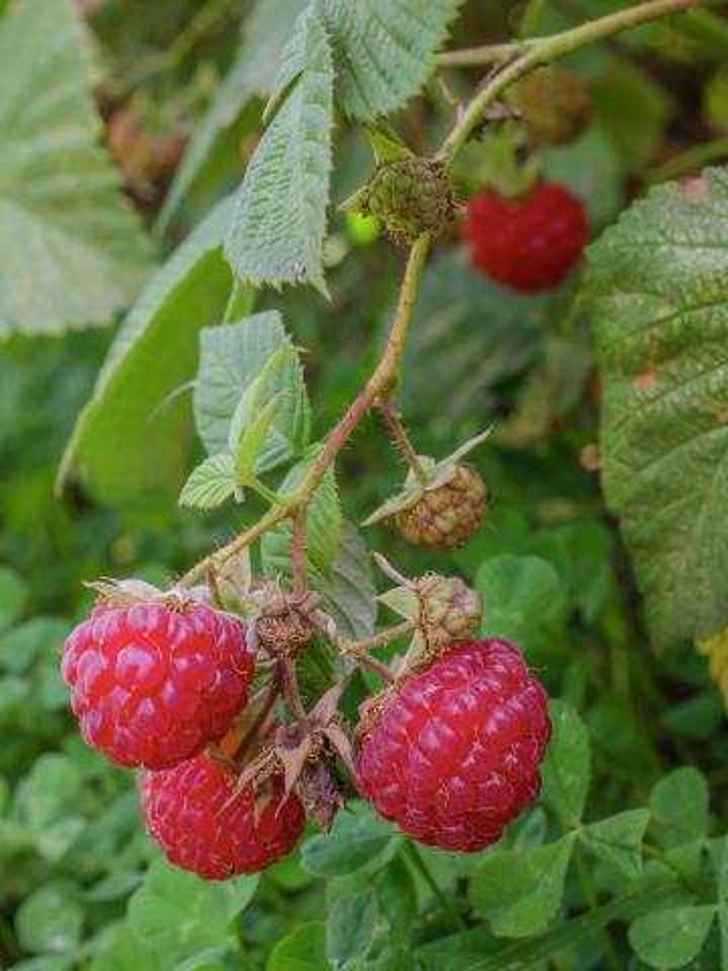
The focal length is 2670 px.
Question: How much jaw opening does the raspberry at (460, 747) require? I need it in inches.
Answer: Approx. 0.8 in

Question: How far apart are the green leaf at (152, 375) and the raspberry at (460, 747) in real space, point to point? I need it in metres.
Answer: Approx. 0.116 m

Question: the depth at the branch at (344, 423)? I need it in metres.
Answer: Approx. 0.254 m

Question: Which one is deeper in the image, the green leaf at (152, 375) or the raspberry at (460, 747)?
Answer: The green leaf

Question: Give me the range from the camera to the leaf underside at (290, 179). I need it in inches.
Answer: Approx. 10.3 in

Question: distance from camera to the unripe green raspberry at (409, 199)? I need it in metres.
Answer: Approx. 0.260 m

